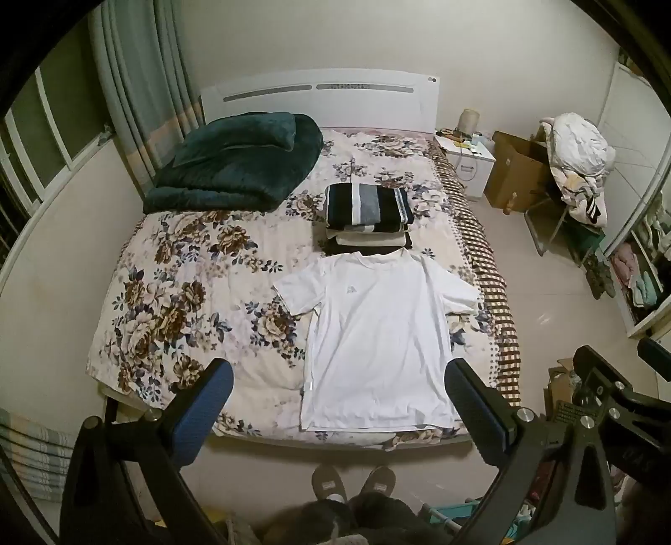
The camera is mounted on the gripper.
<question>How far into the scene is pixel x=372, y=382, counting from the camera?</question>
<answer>around 663 millimetres</answer>
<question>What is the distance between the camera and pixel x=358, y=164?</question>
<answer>around 1291 millimetres</answer>
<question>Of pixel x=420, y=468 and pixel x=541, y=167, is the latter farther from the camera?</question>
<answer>yes</answer>
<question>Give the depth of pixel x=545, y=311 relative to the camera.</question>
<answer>around 1275 millimetres</answer>
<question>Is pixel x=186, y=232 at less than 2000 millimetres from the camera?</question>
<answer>yes</answer>
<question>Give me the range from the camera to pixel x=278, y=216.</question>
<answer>around 1048 millimetres</answer>
